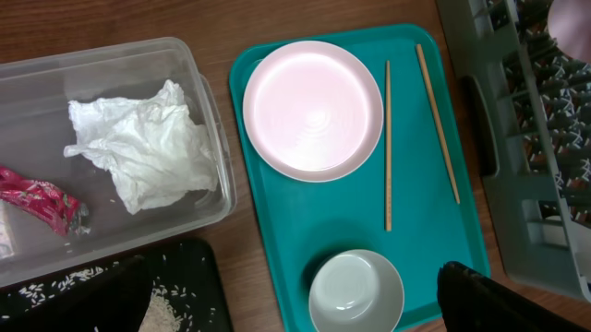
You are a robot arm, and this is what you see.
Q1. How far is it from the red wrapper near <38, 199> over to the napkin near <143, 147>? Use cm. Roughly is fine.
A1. roughly 12 cm

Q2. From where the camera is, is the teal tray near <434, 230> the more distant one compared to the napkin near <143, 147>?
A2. yes

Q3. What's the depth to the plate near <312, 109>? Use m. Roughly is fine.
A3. roughly 0.41 m

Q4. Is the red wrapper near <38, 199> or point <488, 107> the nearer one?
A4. the red wrapper near <38, 199>

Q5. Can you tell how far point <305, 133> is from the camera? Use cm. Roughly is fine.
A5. roughly 40 cm

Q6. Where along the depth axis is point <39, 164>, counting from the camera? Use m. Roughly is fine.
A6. roughly 0.35 m

